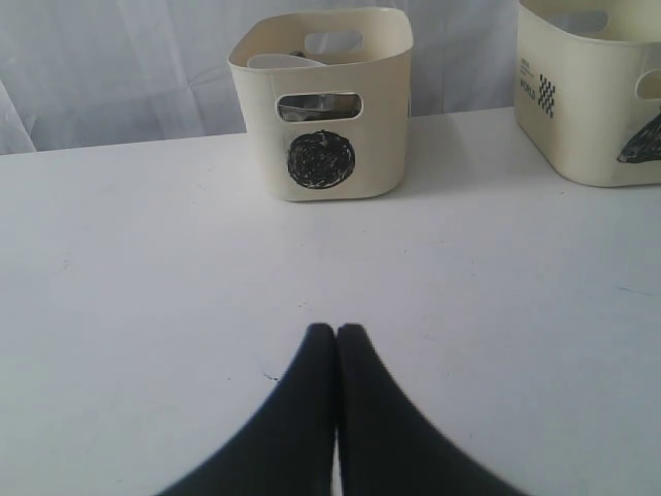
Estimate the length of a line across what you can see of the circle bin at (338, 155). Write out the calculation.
Physical size ≈ 15.6 cm
Edge pixels: (242, 110), (408, 100)
Size in pixels = √((408 − 242)² + (110 − 100)²) = 166 px
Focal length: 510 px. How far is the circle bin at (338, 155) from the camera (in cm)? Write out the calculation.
Distance from the camera = focal length × physical size / size in pixels = 510 × 15.6 / 166 = 47.9 cm
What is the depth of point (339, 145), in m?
0.48
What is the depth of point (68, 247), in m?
0.50
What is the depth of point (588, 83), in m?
0.45
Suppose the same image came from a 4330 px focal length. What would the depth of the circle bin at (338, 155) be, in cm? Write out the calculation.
Distance from the camera = focal length × physical size / size in pixels = 4330 × 15.6 / 166 = 406.9 cm
